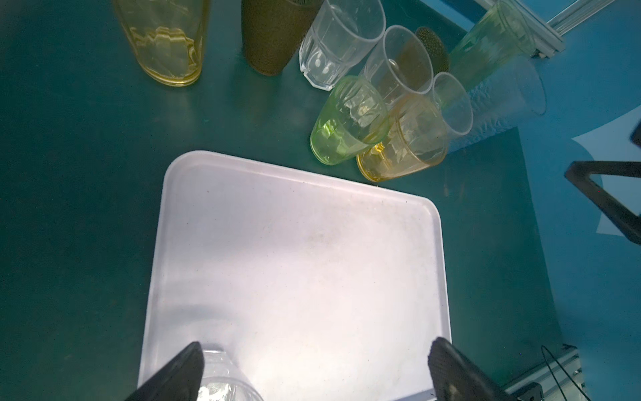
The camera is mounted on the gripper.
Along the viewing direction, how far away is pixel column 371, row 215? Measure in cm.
Looks like 31.6 centimetres.

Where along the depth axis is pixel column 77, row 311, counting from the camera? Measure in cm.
Maybe 17.4 centimetres.

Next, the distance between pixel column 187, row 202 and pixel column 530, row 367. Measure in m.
That's roughly 0.652 metres.

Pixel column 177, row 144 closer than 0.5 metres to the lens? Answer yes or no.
yes

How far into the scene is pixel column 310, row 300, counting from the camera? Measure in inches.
Maybe 10.1 inches.

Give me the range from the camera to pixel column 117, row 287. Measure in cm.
That's 18.7 centimetres.

